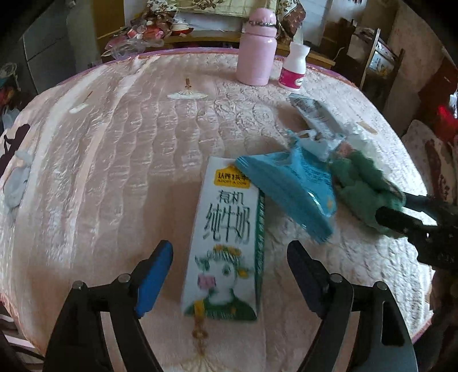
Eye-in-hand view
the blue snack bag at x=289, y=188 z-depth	11.7 centimetres
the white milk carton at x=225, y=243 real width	4.6 centimetres
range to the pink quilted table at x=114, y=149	18.7 centimetres
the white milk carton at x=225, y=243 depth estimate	10.8 centimetres
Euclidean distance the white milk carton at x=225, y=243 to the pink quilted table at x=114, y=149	19.0 centimetres
